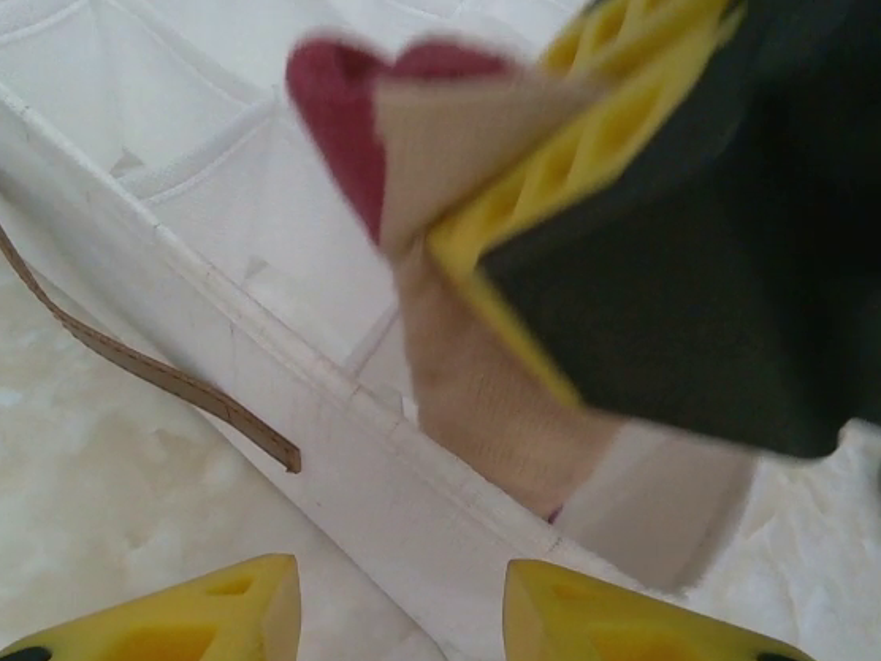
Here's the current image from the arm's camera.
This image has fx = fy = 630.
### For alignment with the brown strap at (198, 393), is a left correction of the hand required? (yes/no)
Yes.

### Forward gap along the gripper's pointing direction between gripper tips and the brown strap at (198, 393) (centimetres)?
7.8 centimetres.

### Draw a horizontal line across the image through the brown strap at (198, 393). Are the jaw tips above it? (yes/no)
No.

